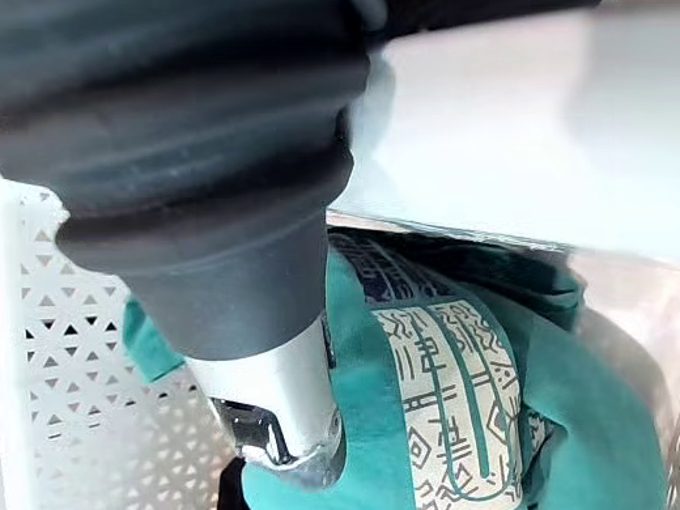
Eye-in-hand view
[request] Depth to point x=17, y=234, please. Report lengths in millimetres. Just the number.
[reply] 158
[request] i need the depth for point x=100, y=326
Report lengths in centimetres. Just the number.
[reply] 18.6
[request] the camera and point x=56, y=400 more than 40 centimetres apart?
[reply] No.
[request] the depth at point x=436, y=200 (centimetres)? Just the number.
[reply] 6.3
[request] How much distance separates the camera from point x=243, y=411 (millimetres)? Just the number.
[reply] 70
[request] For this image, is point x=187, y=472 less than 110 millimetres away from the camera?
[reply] No.
